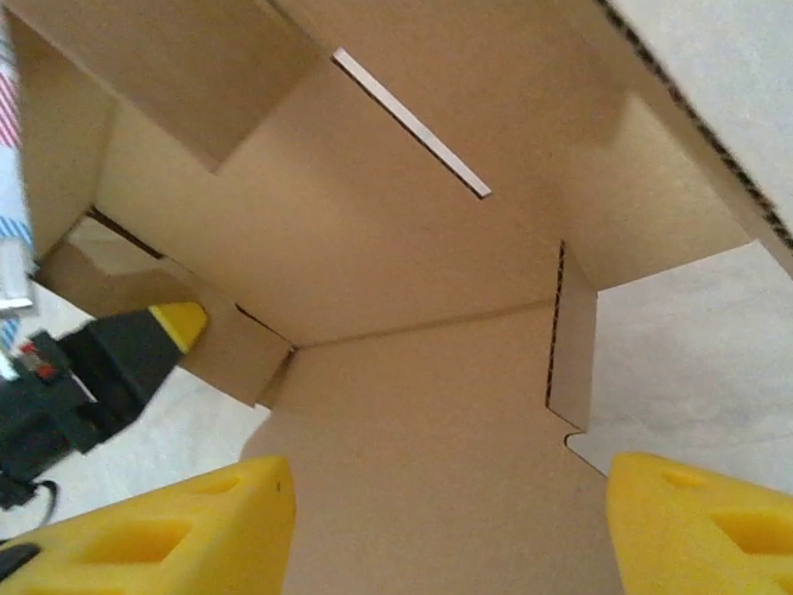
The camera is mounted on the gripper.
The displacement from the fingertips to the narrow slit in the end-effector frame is 0.010 meters left, 0.043 meters up and 0.086 meters forward.
